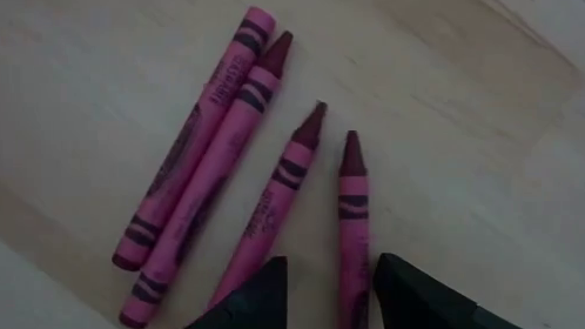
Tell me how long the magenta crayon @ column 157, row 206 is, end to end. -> 7.8 centimetres or so.
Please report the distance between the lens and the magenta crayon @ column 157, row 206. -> I'd say 10.2 centimetres.
